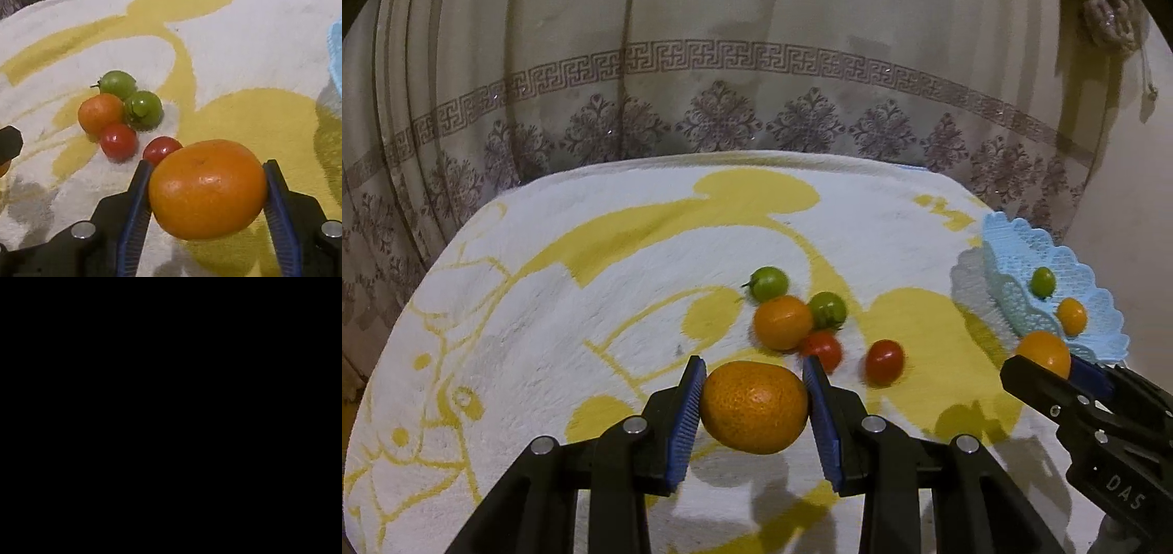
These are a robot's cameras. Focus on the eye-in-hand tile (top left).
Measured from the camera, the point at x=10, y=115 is 31.6 centimeters away.
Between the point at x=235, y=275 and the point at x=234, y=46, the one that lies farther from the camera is the point at x=234, y=46.
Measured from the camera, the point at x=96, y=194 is 22.6 centimeters away.
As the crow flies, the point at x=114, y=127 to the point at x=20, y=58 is 23.4 centimeters.
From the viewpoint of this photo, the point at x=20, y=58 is 38.4 centimeters away.
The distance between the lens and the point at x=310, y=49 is 25.8 centimeters.
